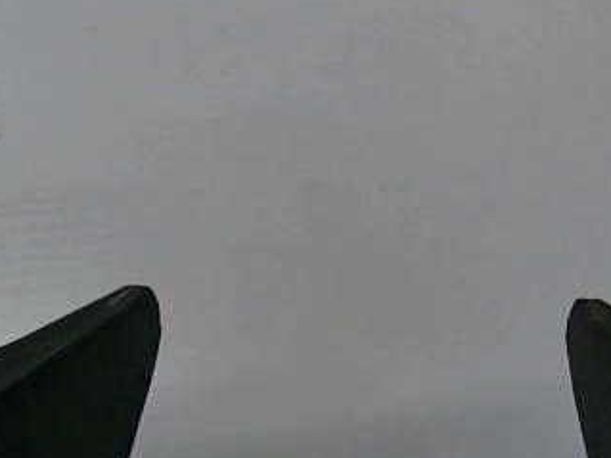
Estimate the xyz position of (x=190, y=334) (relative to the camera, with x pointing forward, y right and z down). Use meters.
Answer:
(0.294, -0.043, 0.040)

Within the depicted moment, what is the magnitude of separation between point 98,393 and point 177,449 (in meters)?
0.16

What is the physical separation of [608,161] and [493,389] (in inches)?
5.15

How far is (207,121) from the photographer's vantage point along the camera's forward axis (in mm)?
319

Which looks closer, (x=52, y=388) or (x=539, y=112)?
(x=52, y=388)

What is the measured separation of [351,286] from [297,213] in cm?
3.8

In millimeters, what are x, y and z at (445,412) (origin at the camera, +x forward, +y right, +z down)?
(306, 58, 76)

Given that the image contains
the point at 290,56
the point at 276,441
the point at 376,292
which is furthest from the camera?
the point at 290,56

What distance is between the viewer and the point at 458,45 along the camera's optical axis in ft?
1.17

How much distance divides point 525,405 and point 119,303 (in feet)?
0.73

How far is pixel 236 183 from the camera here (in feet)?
1.03

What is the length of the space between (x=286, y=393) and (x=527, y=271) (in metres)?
0.12

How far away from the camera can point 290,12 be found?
0.34 metres

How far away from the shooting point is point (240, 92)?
12.80 inches

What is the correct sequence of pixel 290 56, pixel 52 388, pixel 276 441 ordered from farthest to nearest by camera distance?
1. pixel 290 56
2. pixel 276 441
3. pixel 52 388

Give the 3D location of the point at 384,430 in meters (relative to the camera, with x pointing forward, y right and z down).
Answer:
(0.299, 0.032, 0.080)

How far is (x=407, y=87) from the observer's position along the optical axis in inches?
13.55

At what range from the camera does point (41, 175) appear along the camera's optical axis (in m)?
0.30

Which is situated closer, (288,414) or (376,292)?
(288,414)

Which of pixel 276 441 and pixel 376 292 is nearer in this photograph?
pixel 276 441

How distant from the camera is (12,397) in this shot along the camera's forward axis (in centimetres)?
10.0

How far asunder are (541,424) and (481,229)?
0.09m

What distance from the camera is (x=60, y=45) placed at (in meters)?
0.31
